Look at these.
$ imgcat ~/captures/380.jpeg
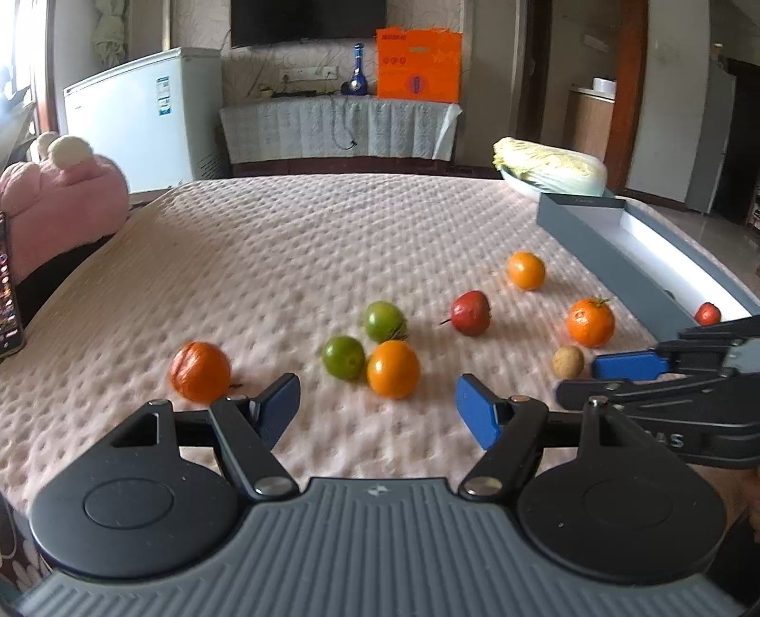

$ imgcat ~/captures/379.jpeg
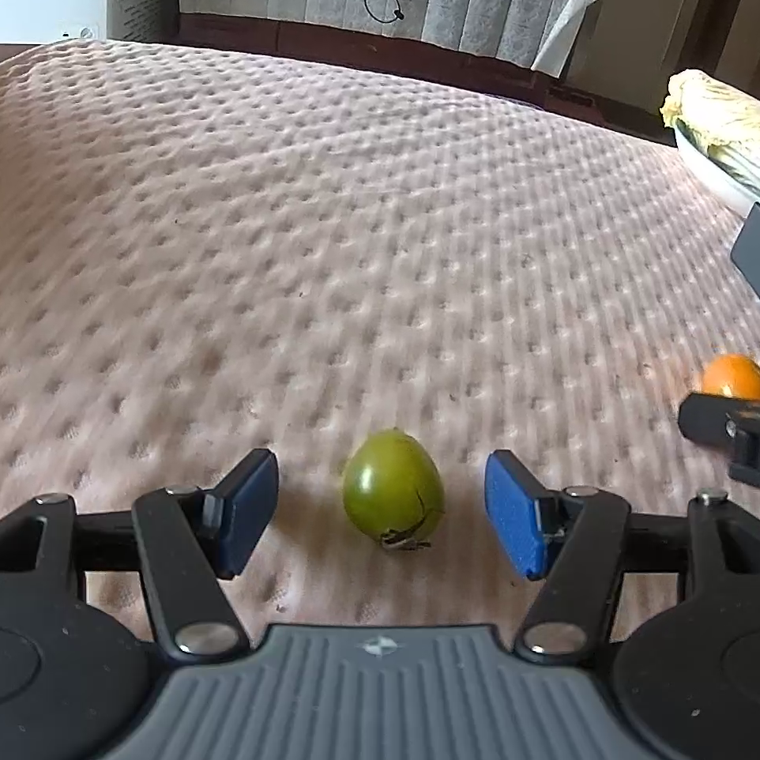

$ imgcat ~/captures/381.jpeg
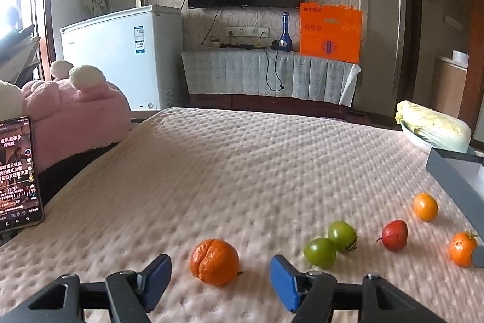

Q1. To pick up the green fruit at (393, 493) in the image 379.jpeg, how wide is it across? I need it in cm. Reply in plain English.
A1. That'd be about 3.0 centimetres.

